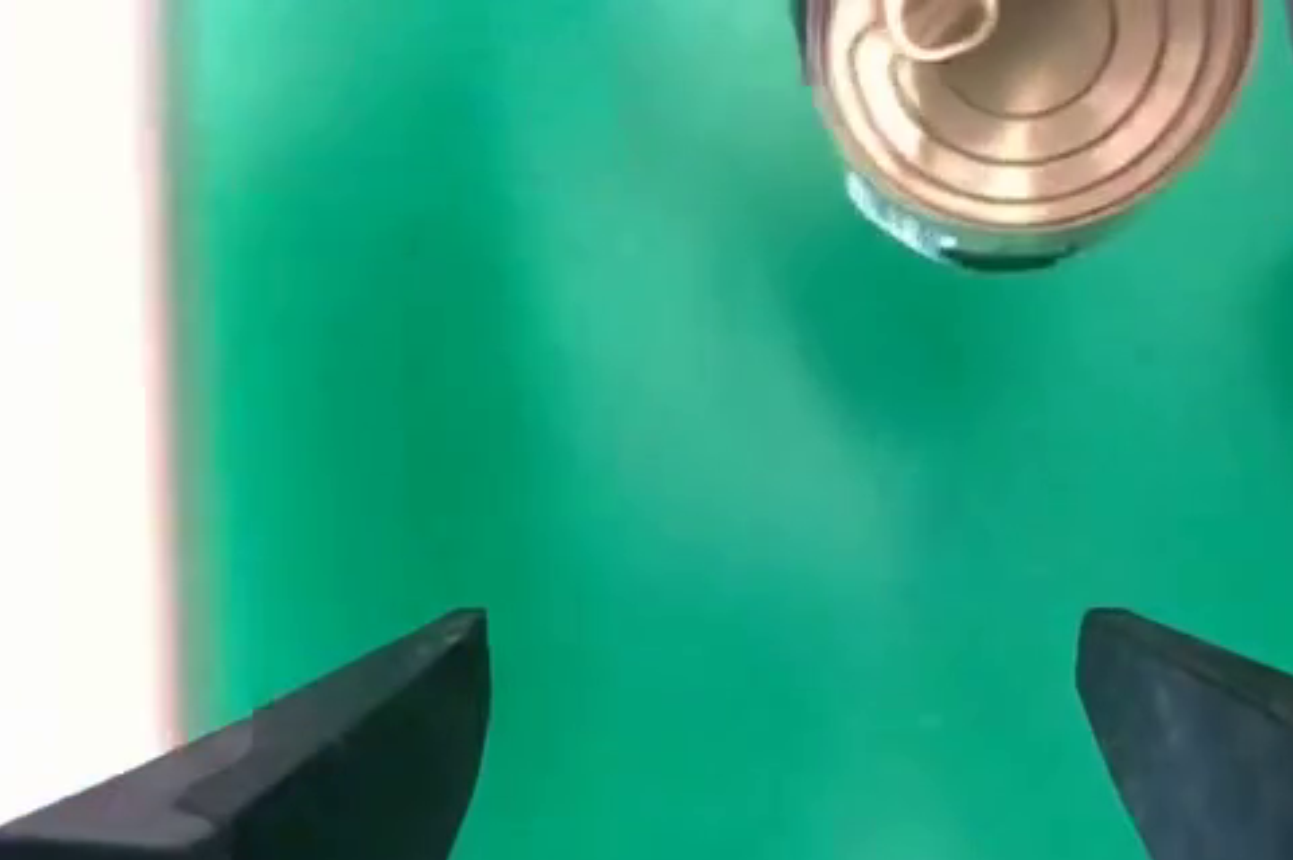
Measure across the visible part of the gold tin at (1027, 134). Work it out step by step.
True size: about 6.6 cm
Endpoints: (834, 134), (1208, 134)
Size in the image = 1208 - 834 = 374 px
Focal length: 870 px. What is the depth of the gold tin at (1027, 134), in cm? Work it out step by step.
Distance from the camera = focal length * true size / size in the image = 870 * 6.6 / 374 = 15.4 cm
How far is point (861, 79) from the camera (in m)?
0.16
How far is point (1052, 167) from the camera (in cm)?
15.6
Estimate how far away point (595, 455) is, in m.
0.30
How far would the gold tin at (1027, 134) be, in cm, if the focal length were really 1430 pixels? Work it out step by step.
Distance from the camera = focal length * true size / size in the image = 1430 * 6.6 / 374 = 25.2 cm
